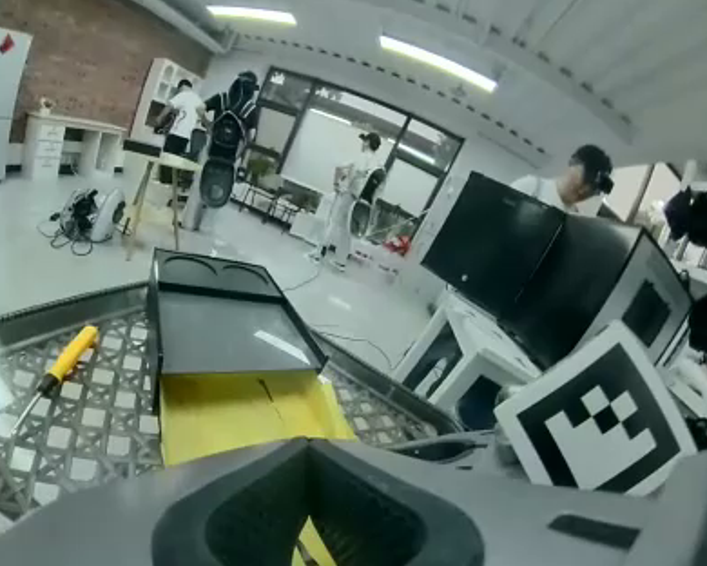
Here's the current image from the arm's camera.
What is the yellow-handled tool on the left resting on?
It is resting on a grey surface with a lattice of holes in it.
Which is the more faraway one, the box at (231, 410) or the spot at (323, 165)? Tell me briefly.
The spot at (323, 165) is more distant.
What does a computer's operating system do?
It manages the computer's hardware and lets other programs run on it.
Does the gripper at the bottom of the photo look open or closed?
It's hard to tell, because the dark part at the bottom edge hides most of whatever jaws there are.
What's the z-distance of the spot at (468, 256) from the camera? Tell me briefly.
Maybe 1.10 m.
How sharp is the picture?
It is rather soft, with the people and furniture in the background looking blurry.
